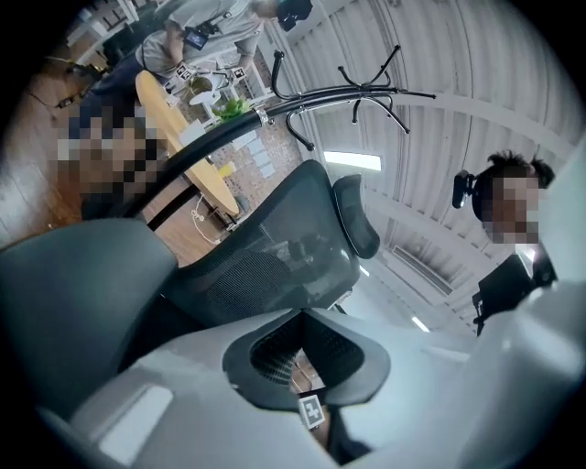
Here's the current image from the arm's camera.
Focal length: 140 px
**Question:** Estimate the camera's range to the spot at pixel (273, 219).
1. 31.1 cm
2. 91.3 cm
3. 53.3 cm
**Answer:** 1

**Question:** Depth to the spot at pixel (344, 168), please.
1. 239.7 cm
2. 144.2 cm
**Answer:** 1

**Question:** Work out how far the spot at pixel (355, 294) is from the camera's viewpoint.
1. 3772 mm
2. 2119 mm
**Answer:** 1

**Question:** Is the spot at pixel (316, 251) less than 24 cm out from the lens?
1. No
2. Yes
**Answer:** 1

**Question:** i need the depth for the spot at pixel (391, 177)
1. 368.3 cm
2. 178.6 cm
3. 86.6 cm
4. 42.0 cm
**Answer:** 2

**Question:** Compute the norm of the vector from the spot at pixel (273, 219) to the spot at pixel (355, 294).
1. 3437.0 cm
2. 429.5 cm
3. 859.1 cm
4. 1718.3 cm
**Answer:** 2

